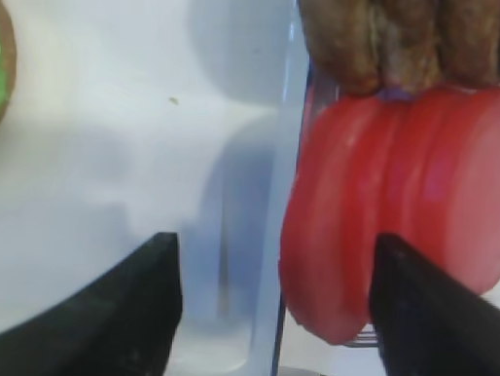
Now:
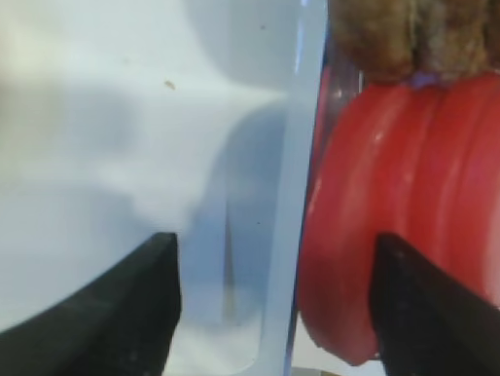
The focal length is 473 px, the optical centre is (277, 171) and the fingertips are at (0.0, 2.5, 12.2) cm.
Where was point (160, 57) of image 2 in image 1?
[165, 78]
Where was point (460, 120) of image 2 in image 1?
[421, 127]
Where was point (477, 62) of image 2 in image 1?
[430, 76]
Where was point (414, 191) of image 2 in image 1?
[383, 190]
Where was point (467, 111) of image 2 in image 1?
[427, 120]
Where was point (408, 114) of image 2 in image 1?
[376, 122]
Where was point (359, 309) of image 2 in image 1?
[335, 287]
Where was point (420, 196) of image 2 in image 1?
[388, 190]
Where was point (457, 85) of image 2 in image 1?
[418, 97]
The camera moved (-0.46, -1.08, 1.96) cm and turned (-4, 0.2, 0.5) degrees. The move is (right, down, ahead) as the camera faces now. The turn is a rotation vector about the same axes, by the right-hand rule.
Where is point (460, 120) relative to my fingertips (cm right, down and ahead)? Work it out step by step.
Match in image 1: (421, 127)
Lens distortion: small
With the camera's turn undone = (421, 127) rotated by (4, -0.2, -0.5) degrees = (420, 92)
Shift in x = 420 - 460 = -40 px
Pixels from centre = 420 - 277 = 143 px
Depth = (focal length * move right - pixels from centre * move ahead) / shift = (473 * (-0.46) - 143 * 1.96) / (-40) = (-217.58 - 280.28) / (-40) = -497.86 / (-40) = 12.4 cm
Right of the camera = (x - centre x) * depth / focal length = (460 - 277) * 12.4 / 473 = 4.8 cm
Down from the camera = (y - centre y) * depth / focal length = (120 - 171) * 12.4 / 473 = -1.3 cm
Offset = (right, down, depth) - fingertips = (4.8, -1.3, 12.4) - (0.0, 2.5, 12.2) = (4.8, -3.8, 0.2) cm
Is that point where the fingertips would close? no
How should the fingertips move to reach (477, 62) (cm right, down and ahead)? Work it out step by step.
Match in image 1: (430, 76)
Lens distortion: small
With the camera's turn undone = (430, 76) rotated by (4, -0.2, -0.5) degrees = (430, 40)
Shift in x = 430 - 477 = -47 px
Pixels from centre = 430 - 277 = 153 px
Depth = (focal length * move right - pixels from centre * move ahead) / shift = (473 * (-0.46) - 153 * 1.96) / (-47) = (-217.58 - 299.88) / (-47) = -517.46 / (-47) = 11.0 cm
Right of the camera = (x - centre x) * depth / focal length = (477 - 277) * 11.0 / 473 = 4.7 cm
Down from the camera = (y - centre y) * depth / focal length = (62 - 171) * 11.0 / 473 = -2.5 cm
Offset = (right, down, depth) - fingertips = (4.7, -2.5, 11.0) - (0.0, 2.5, 12.2) = (4.7, -5.0, -1.2) cm
Is that point where the fingertips would close? no
